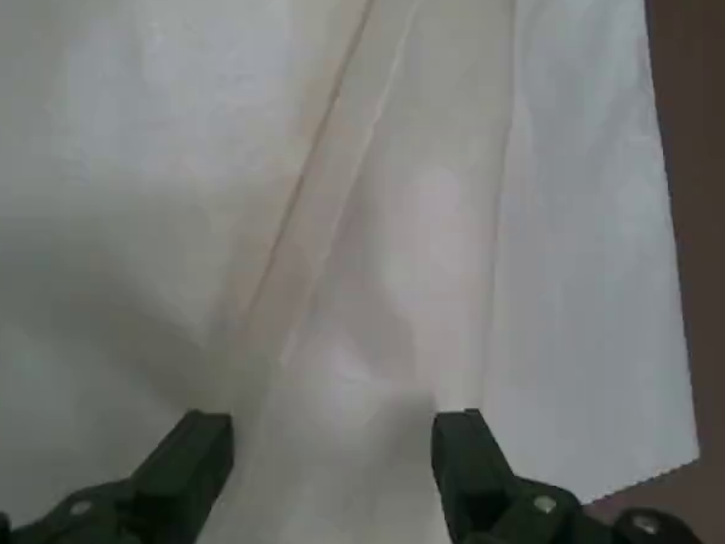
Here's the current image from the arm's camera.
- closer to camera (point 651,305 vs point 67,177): Point 67,177.
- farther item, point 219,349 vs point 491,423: Point 491,423.
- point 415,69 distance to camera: 0.172m.
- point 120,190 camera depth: 0.157m.
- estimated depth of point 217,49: 0.161m.
